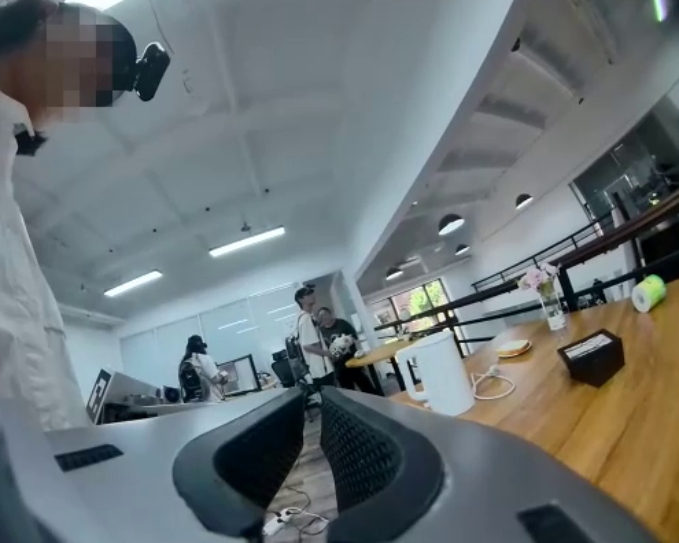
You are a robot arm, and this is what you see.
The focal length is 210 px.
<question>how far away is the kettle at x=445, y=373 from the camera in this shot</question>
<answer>That's 0.56 meters.</answer>
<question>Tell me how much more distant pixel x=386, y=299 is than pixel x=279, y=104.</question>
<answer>That's about 4.53 meters.</answer>
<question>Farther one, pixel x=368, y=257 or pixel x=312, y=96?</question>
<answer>That's pixel x=368, y=257.</answer>
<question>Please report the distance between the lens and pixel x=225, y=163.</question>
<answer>Its depth is about 2.51 meters.</answer>
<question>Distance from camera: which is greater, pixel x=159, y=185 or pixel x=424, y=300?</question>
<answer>That's pixel x=424, y=300.</answer>
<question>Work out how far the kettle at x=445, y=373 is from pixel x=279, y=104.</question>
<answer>Roughly 3.00 meters.</answer>
